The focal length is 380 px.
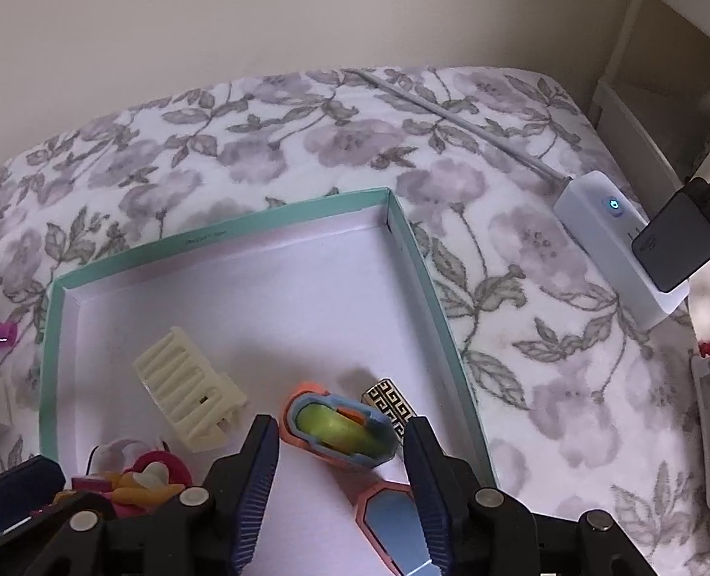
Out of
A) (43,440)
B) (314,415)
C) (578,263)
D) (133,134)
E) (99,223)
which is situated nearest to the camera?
(314,415)

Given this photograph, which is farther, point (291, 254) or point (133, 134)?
point (133, 134)

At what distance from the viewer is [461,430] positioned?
0.566 feet

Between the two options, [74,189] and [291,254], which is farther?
[74,189]

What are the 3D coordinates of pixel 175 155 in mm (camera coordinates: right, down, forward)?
(-151, -118, 289)

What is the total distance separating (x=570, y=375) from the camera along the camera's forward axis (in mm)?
195

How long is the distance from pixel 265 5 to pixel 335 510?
0.412 meters

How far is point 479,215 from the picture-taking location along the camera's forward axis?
24.9 cm

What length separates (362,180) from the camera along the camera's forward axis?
0.866 feet

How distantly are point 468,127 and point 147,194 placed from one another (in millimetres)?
267

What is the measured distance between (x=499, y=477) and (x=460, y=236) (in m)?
0.148

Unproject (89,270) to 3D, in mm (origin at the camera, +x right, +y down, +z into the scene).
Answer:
(-170, -15, 204)

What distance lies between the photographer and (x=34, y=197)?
0.285 meters

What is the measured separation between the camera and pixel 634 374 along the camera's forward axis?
193mm

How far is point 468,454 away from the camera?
167mm

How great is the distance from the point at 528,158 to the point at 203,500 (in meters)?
0.305

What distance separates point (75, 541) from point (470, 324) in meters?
0.206

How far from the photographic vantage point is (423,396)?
18.9 centimetres

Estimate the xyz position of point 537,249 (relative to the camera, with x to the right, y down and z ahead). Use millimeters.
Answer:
(123, -28, 237)

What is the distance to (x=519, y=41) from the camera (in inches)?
13.46

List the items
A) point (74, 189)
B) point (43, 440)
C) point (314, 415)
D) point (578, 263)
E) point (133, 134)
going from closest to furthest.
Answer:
point (314, 415), point (43, 440), point (578, 263), point (74, 189), point (133, 134)

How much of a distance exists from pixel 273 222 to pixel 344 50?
0.803 feet
